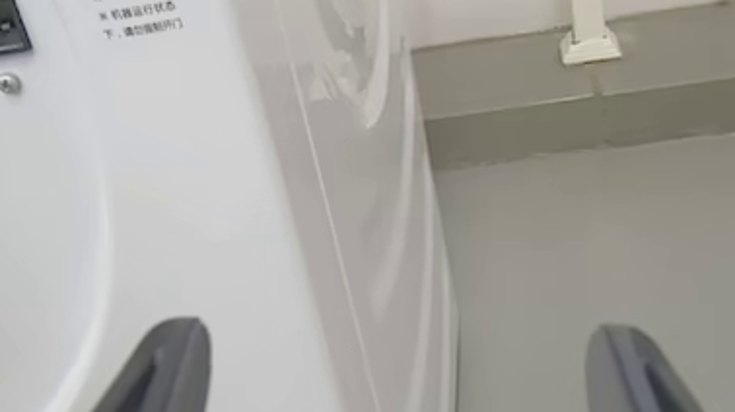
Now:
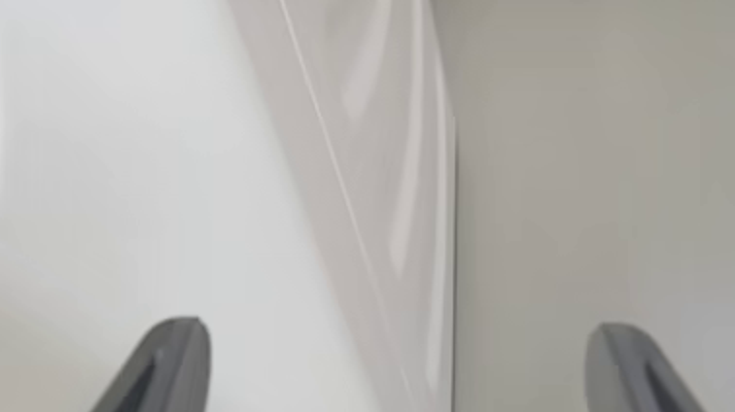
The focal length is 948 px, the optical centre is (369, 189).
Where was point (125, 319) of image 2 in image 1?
out of view
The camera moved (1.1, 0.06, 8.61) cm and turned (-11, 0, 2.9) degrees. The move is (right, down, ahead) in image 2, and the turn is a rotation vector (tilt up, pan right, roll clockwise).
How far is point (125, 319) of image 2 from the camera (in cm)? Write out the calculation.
Same point in image 1: out of view, so can't triangulate
Depth ≈ 36.9 cm
